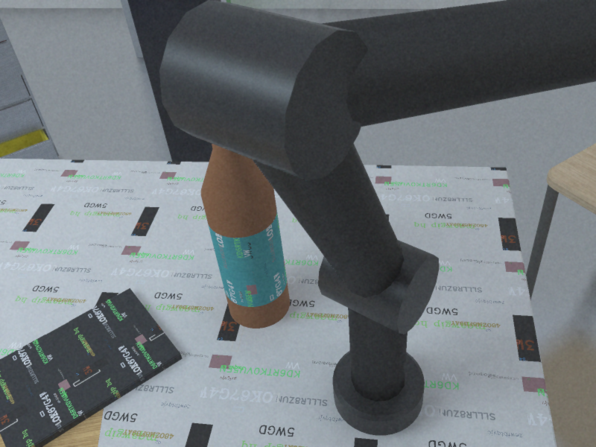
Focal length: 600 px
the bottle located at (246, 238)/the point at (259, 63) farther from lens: The bottle located at (246, 238).
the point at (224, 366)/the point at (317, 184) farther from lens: The point at (224, 366).
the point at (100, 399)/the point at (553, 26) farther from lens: The point at (100, 399).
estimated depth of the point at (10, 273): 0.831 metres.
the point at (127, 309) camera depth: 0.750 metres.
